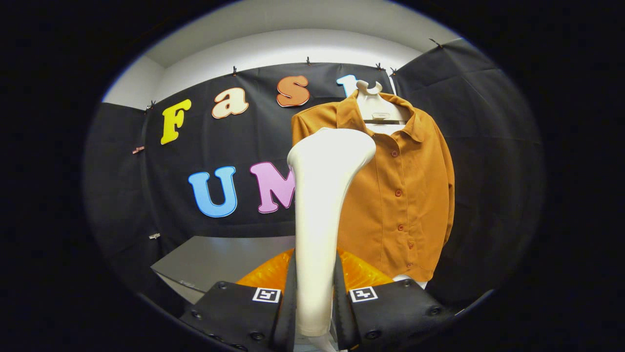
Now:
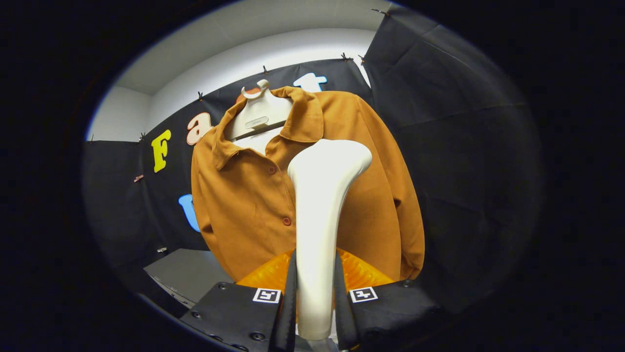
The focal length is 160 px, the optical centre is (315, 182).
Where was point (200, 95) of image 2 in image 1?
[235, 69]
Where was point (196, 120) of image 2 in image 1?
[227, 94]
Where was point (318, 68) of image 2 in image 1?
[356, 72]
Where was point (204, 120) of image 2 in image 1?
[237, 95]
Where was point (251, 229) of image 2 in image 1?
[370, 200]
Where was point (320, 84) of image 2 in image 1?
[358, 86]
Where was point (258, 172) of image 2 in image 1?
[385, 154]
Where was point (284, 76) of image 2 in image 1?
[328, 71]
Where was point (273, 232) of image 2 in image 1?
[387, 202]
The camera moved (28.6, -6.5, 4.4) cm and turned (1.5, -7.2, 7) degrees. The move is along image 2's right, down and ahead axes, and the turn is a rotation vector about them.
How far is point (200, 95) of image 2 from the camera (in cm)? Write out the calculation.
Same point in image 1: (235, 69)
Lens distortion: too large to triangulate
Depth ≈ 79.1 cm
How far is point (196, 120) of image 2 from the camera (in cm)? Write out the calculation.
Same point in image 1: (227, 94)
Lens distortion: too large to triangulate
Depth ≈ 79.6 cm
